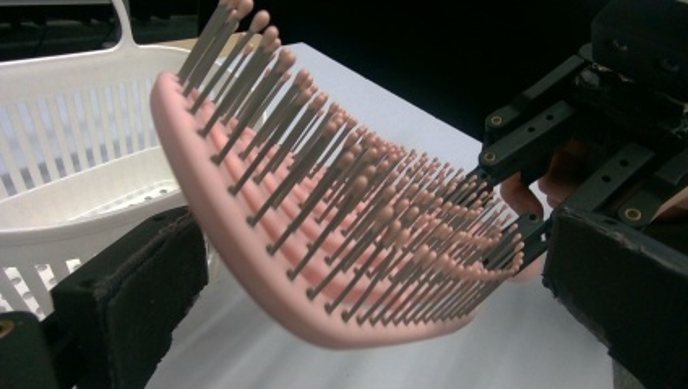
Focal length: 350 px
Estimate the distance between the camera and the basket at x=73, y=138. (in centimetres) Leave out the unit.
19.6

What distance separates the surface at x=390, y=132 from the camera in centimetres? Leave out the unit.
43.0

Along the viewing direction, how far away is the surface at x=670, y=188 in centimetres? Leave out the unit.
13.1

